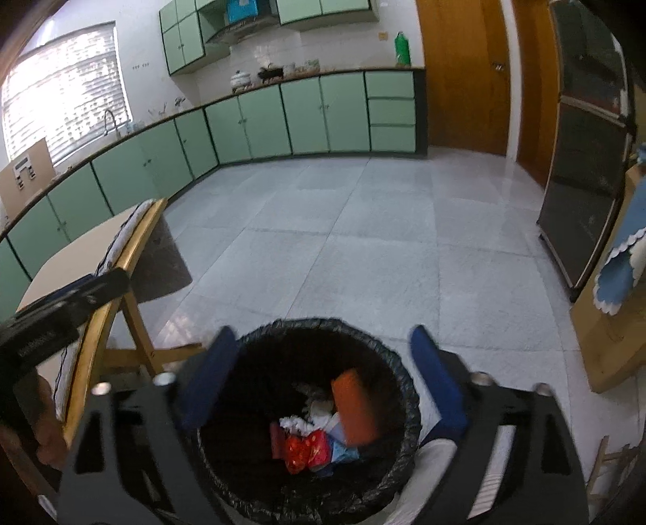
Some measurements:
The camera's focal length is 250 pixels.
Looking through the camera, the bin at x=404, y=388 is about 0.294 metres away.
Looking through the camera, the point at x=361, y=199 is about 1.342 metres away.
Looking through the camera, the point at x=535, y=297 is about 0.664 metres away.
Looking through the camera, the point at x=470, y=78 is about 1.479 metres away.
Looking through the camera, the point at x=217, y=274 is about 1.033 metres away.
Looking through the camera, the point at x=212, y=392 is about 0.080 metres away.
